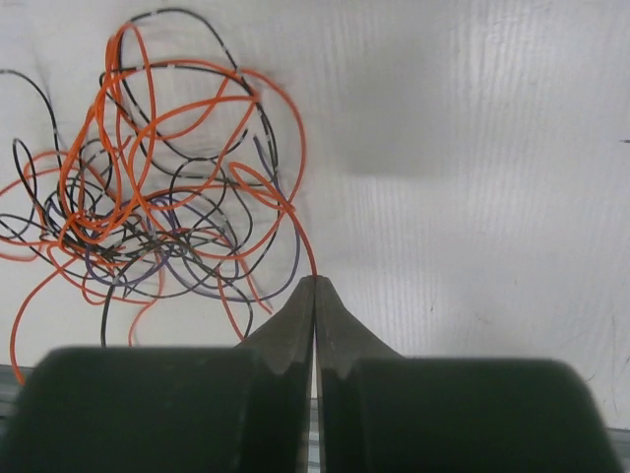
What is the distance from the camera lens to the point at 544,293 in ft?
0.742

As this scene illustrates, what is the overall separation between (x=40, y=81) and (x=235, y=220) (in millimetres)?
136

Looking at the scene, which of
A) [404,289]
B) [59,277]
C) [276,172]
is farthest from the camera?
[59,277]

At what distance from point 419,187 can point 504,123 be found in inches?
1.97

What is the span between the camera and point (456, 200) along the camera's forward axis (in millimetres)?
211

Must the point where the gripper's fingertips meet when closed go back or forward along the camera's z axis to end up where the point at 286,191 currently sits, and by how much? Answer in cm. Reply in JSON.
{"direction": "forward", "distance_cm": 7.5}

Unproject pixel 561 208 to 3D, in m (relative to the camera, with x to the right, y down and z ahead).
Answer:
(0.123, -0.015, 0.203)

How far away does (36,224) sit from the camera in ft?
0.872

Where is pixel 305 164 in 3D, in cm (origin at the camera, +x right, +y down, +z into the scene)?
(-1.0, -4.1, 21.6)

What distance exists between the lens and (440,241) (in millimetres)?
223

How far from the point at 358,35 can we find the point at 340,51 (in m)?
0.011

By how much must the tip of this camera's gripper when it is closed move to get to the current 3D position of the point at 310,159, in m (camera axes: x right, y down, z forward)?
(-0.006, -0.061, 0.065)

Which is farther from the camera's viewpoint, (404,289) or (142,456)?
(404,289)

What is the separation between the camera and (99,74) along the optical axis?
21.3 centimetres

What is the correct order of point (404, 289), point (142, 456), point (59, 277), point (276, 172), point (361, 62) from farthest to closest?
point (59, 277) → point (404, 289) → point (276, 172) → point (361, 62) → point (142, 456)

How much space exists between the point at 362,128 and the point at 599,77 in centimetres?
10.7

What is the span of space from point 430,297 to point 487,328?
4.2 centimetres

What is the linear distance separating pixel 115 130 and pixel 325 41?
5.17 inches

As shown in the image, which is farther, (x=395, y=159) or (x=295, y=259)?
(x=295, y=259)

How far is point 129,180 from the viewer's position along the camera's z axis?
0.234 m

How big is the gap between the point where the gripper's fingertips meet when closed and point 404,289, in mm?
105

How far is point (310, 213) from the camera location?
229mm

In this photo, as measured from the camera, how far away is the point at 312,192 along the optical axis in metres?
0.222

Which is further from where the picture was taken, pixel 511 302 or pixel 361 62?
pixel 511 302

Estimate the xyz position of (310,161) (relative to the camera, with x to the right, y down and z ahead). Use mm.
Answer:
(-7, -42, 214)

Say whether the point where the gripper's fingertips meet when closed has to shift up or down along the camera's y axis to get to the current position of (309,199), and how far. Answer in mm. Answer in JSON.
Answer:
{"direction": "up", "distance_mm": 40}

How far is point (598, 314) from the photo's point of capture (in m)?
0.227
